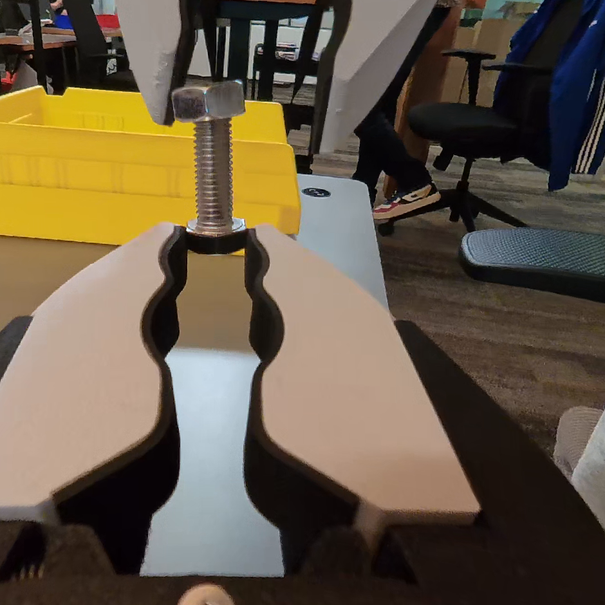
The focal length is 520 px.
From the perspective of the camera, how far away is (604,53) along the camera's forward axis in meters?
1.981

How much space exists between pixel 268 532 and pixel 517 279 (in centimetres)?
27.8

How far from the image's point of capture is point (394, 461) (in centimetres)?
7.4

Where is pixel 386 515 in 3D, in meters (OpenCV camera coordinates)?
(0.009, 0.025, 0.068)

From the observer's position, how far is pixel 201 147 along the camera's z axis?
0.121m

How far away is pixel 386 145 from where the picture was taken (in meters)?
2.327

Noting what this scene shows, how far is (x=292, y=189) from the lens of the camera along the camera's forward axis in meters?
0.408

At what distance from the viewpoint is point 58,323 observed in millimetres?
87

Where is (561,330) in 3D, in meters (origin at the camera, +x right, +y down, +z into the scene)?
(0.829, 0.079, 1.898)

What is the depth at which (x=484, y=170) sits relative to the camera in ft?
11.852

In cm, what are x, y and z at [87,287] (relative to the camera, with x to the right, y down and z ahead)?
(-4.3, -0.3, 9.6)

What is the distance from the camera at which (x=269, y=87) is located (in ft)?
7.641

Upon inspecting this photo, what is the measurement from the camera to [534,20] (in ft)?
7.340
